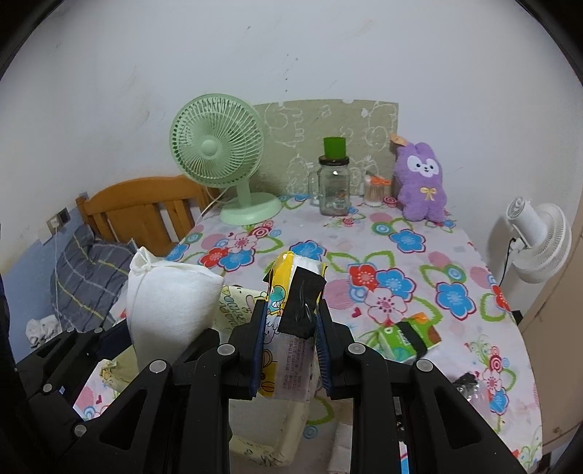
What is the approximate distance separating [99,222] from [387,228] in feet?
4.29

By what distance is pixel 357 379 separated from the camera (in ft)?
0.22

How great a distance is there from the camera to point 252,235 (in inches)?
19.75

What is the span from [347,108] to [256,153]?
0.29 metres

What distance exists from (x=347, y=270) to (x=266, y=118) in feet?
1.54

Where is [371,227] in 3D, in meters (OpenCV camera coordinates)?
(0.183, -0.051, 0.481)

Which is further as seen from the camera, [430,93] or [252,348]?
[430,93]

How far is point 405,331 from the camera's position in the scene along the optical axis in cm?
23.9

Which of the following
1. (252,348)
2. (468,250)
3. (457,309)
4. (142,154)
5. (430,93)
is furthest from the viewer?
(142,154)

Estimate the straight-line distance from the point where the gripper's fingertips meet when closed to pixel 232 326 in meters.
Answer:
0.16

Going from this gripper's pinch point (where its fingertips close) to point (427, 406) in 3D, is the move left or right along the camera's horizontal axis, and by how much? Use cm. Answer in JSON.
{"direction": "right", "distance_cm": 4.0}

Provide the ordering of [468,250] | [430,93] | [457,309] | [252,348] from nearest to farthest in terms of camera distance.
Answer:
[252,348], [457,309], [468,250], [430,93]

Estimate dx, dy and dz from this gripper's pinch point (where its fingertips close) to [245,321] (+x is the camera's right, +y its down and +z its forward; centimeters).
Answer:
(-5.3, 4.7, 11.9)

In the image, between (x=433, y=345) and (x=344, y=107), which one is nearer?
(x=433, y=345)

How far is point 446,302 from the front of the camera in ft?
0.94

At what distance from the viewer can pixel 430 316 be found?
0.895 feet

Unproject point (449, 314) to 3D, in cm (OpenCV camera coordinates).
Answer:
(24.3, 9.9, 26.7)

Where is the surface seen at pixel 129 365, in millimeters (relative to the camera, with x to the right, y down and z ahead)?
(-175, 126, 174)

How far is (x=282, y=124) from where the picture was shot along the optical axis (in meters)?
0.56

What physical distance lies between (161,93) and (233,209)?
1.626ft

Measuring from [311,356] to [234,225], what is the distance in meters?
0.49

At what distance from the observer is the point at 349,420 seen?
17.7cm

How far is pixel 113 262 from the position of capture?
0.73 meters

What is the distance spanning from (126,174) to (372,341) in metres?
1.00

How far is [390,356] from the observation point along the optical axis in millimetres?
226

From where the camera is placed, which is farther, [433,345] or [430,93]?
[430,93]

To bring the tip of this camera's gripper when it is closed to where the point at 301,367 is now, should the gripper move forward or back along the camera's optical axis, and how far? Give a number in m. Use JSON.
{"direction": "back", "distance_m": 0.033}
